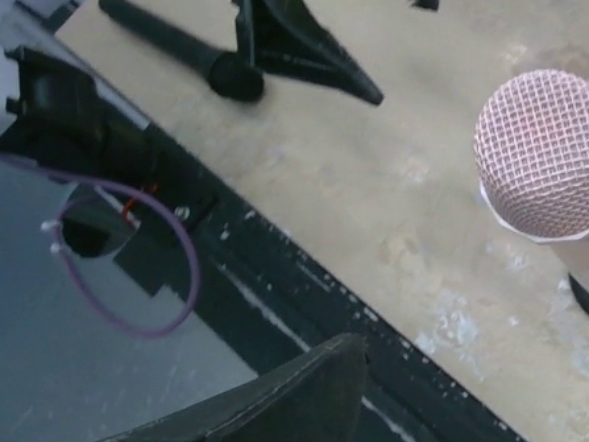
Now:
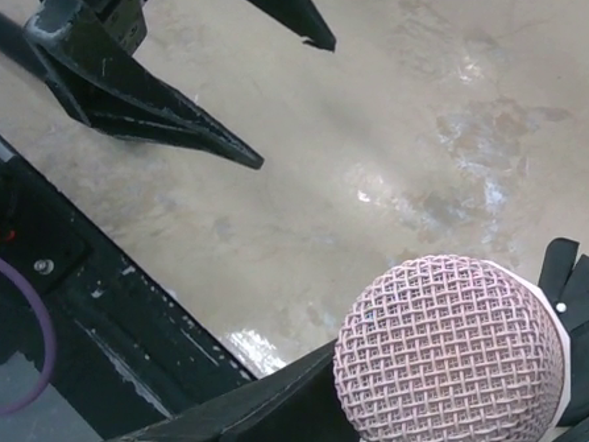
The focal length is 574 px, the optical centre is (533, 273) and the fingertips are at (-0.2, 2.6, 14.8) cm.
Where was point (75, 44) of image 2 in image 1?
out of view
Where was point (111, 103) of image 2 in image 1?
[279, 41]
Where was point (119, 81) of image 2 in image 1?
[293, 18]
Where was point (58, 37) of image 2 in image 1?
out of view
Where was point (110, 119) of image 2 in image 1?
[272, 58]
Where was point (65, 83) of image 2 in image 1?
[252, 21]
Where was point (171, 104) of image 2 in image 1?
[324, 41]
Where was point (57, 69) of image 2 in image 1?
[253, 6]
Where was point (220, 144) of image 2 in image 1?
[353, 81]
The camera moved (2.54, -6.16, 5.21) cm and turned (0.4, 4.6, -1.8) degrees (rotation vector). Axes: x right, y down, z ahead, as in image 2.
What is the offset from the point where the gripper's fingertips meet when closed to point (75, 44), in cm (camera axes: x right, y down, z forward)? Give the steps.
Match in image 1: out of view, so can't triangulate
Depth ≈ 21.1 cm
Right of the camera ≈ -17.1 cm
Down from the camera ≈ -8.5 cm
Offset = (right, down, depth) - fingertips = (-17.1, -8.5, 21.1) - (-0.2, 2.6, 14.8) = (-16.9, -11.1, 6.3) cm
Is that point where the fingertips would close? no
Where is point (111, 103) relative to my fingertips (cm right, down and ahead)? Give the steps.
Match in image 1: (279, 41)
Lens distortion: small
Corrected for the turn = (279, 41) rotated by (-0.4, -4.6, 1.8) degrees = (230, 28)
Disparity in x = 230 - 111 = 119 px
Pixels from centre = 230 - 533 = -303 px
Depth = (focal length * move right - pixels from centre * move ahead) / disparity = (574 * 2.54 - (-303) * 5.21) / 119 = (1457.96 - (-1578.63)) / 119 = 3036.59 / 119 = 25.5 cm
Right of the camera ≈ -19.1 cm
Down from the camera ≈ -7.6 cm
Offset = (right, down, depth) - fingertips = (-19.1, -7.6, 25.5) - (-0.2, 2.6, 14.8) = (-18.9, -10.2, 10.7) cm
Is that point where the fingertips would close? no
